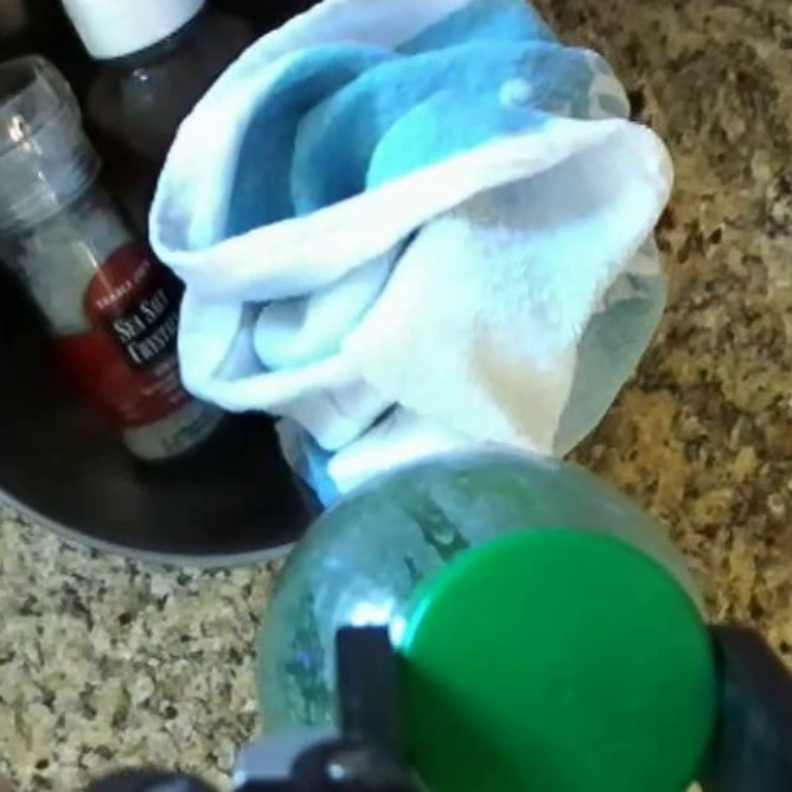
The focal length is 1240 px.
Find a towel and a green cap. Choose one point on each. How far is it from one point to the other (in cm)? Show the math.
Towel: at (417, 177), depth ≈ 31.7 cm
Green cap: at (551, 632), depth ≈ 15.5 cm
Offset in the image plane ≈ 10.8 cm
Depth offset = 31.7 - 15.5 = 16.2 cm
Straight-line distance = √(offset in the image plane² + depth offset²) = √(10.8² + 16.2²) = 19.5 cm
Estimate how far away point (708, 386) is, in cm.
50.4
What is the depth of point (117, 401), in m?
0.40
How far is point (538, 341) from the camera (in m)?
0.32
